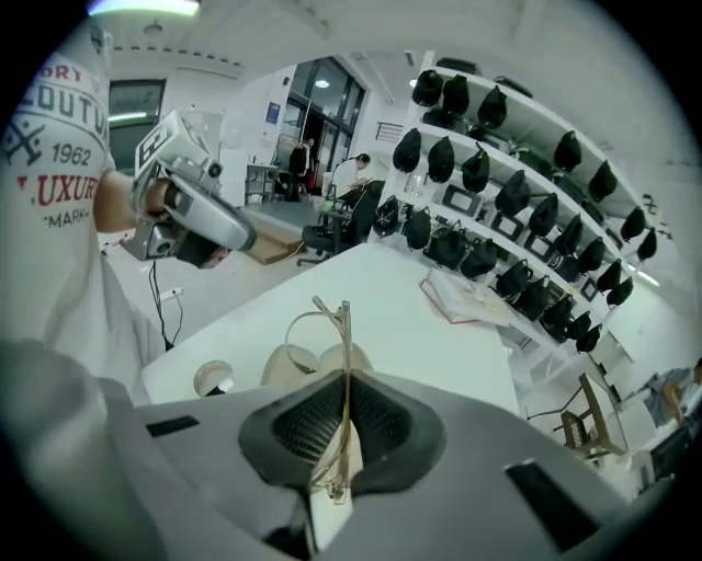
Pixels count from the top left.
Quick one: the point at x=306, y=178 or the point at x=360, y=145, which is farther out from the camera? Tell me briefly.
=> Farther: the point at x=360, y=145
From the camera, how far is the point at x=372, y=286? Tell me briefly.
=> Approximately 17.9in.
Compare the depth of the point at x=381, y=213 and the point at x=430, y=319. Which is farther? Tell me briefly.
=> Farther: the point at x=381, y=213
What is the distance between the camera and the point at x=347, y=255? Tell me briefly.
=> Roughly 22.7in.
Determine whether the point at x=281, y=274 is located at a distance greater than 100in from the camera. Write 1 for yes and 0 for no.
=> 0
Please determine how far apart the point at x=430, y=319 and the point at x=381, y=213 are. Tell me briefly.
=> Roughly 30.6in in a straight line.
